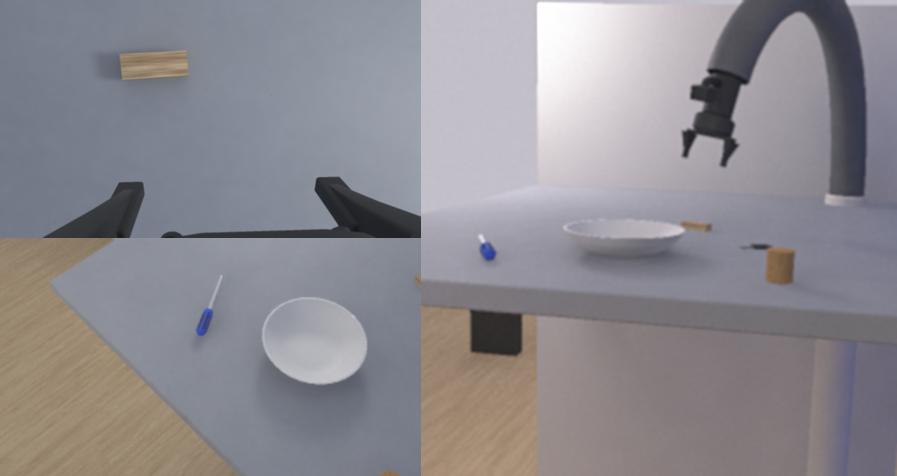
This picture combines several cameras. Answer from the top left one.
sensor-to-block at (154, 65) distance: 7.2 inches
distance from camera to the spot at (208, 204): 8.4 inches
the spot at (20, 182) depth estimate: 7.5 inches
